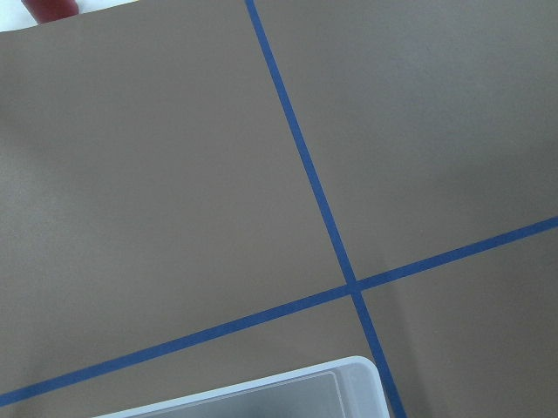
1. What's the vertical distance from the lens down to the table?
The camera is at 0.391m.
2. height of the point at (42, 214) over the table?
It's 0.000m up.
